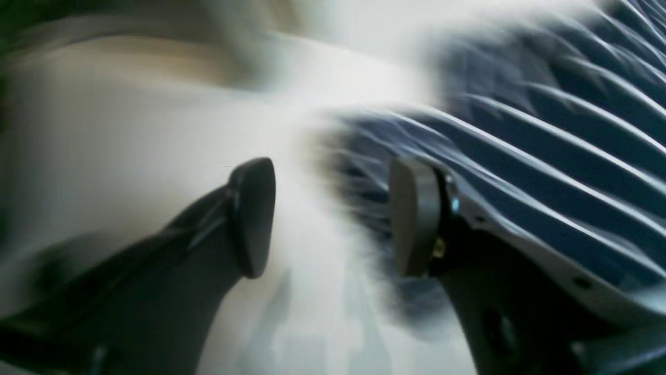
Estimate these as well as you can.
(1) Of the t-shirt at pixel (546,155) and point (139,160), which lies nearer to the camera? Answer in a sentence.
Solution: Of the t-shirt at pixel (546,155) and point (139,160), the lower depth value goes to the t-shirt at pixel (546,155).
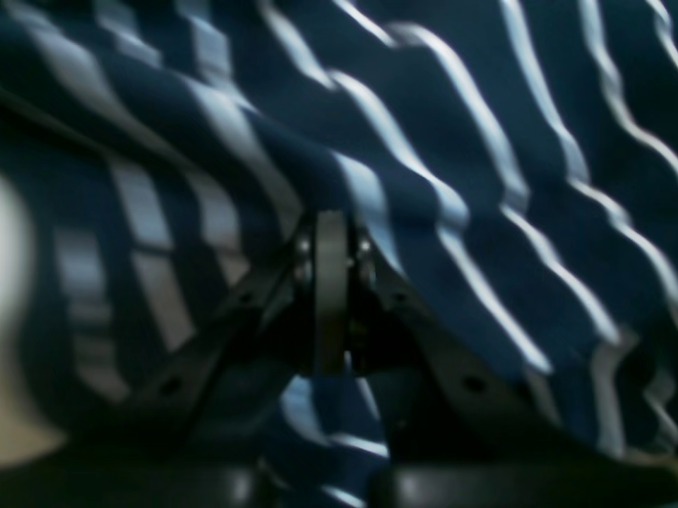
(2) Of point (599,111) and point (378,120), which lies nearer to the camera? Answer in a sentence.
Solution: Of point (599,111) and point (378,120), the lower depth value goes to point (378,120).
